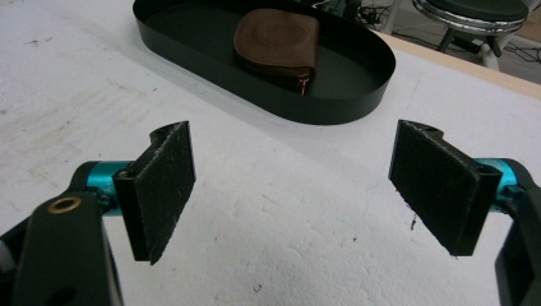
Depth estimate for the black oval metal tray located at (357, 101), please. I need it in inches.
9.0 in
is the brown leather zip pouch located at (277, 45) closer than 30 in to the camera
Yes
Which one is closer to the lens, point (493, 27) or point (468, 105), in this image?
Point (468, 105)
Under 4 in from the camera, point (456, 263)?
No
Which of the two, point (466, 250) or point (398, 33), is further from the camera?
Point (398, 33)
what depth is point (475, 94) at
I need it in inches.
11.3 in
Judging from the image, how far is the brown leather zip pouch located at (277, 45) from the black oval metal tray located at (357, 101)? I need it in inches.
3.8 in
